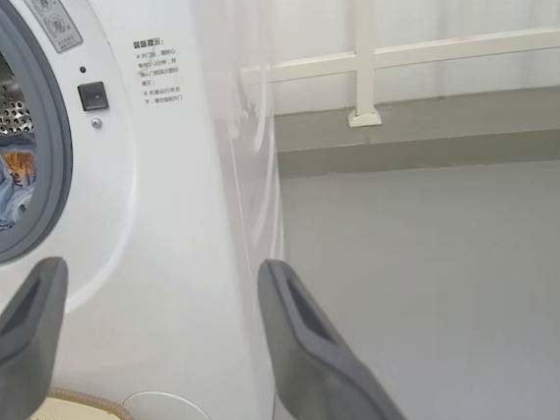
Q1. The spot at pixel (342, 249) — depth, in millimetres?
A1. 996

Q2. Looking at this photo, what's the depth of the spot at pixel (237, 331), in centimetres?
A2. 47.0

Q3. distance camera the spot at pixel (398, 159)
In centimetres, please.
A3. 125.3

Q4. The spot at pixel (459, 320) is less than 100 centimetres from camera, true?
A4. Yes.

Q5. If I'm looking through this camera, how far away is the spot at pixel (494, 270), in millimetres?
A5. 917

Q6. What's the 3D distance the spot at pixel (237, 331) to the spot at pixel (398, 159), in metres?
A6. 0.872

